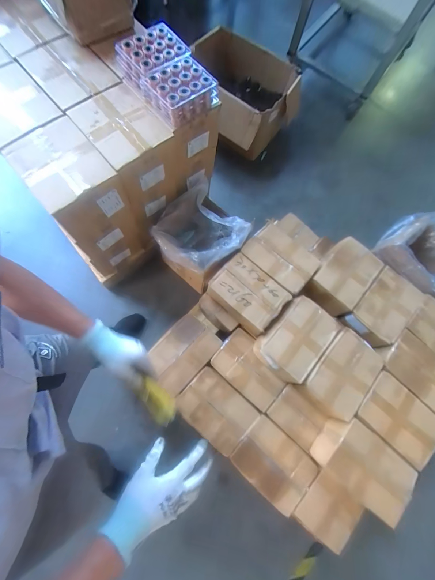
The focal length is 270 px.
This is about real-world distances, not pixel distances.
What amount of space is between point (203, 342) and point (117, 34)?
1.150 meters

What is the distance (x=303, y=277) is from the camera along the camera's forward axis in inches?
40.84

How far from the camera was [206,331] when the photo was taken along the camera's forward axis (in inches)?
42.30

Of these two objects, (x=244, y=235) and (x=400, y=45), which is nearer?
(x=244, y=235)

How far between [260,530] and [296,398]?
0.529 m

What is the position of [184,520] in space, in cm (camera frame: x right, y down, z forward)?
(-13.1, 92.2, 106.8)

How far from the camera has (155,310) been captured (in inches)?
52.05

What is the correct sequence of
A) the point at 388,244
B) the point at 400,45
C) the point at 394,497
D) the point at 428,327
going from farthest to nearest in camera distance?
the point at 400,45, the point at 388,244, the point at 428,327, the point at 394,497

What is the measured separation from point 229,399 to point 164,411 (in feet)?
1.795

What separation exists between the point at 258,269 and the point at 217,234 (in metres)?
0.266

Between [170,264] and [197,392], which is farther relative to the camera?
[170,264]

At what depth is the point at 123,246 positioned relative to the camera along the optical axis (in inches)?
44.44

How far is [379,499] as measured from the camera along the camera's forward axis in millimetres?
840

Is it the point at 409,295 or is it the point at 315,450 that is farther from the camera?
the point at 409,295

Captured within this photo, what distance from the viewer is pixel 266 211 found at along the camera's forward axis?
1.626 meters

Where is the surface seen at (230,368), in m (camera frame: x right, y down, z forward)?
(0.049, 0.303, 1.030)

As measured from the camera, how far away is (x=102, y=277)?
1.224m

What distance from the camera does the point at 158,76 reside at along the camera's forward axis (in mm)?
824

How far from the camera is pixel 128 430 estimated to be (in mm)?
1152

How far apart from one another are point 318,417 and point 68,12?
1643 mm

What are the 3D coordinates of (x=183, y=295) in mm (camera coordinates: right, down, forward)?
(-170, 28, 1324)

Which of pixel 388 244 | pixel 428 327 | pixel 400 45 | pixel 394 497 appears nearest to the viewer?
pixel 394 497

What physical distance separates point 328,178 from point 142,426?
68.36 inches
